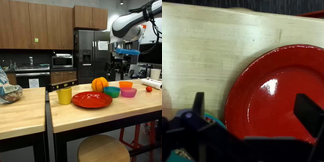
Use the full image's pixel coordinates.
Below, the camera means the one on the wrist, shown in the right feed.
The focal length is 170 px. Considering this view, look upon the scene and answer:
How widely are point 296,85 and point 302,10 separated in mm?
998

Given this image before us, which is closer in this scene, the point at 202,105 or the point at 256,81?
the point at 202,105

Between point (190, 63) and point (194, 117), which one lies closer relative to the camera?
point (194, 117)

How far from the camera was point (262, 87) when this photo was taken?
0.320 m

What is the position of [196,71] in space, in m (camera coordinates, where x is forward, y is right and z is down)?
(0.289, -0.083, -0.018)

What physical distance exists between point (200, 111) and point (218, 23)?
0.202 metres

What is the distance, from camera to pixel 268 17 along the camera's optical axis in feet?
0.990

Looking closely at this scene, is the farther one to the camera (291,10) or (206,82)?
(291,10)

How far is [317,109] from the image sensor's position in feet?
0.445

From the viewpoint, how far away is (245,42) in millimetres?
300

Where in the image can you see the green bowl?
(176, 158)

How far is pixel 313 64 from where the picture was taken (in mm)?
322

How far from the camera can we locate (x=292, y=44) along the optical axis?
323 mm

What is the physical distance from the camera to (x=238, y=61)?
304mm

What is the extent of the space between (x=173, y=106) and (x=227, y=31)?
0.552 feet

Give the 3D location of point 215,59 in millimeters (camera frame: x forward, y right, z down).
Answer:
(293, -50, -40)

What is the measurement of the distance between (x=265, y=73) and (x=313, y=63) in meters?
0.088

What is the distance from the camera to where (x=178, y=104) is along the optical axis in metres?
0.293
